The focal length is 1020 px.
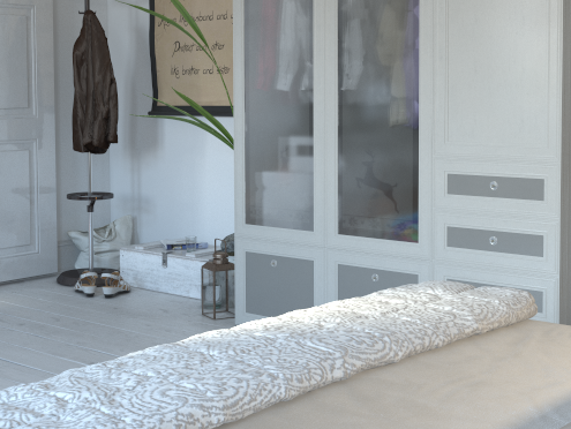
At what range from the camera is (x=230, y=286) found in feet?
15.1

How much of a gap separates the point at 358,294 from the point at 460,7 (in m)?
1.16

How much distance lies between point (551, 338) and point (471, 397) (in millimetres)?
499

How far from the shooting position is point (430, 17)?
3719 millimetres

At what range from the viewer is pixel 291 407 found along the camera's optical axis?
153 centimetres

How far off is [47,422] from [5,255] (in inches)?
164

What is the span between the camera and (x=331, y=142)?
13.3 ft

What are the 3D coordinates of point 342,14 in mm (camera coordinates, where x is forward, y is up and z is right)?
(6554, 1282, 360)

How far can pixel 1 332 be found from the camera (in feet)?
14.1

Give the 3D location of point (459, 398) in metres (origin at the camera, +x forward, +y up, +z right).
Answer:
(1.60, -0.28, 0.26)

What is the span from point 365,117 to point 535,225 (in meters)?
3.32

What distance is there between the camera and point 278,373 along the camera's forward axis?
1561 mm

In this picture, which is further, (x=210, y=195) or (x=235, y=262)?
(x=210, y=195)

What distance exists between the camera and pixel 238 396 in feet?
4.81

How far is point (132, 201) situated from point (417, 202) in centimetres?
184

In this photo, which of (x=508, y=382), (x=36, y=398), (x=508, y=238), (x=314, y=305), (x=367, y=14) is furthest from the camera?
(x=367, y=14)

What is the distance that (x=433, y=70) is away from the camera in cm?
374

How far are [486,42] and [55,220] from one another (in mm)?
2849

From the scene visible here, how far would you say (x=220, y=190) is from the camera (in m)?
5.44

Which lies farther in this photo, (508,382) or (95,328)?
(95,328)

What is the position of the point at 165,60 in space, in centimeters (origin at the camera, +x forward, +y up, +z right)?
(556, 85, -66)

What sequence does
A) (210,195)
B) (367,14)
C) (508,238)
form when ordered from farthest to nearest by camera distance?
(367,14)
(210,195)
(508,238)

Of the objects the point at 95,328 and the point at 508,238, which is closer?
the point at 508,238
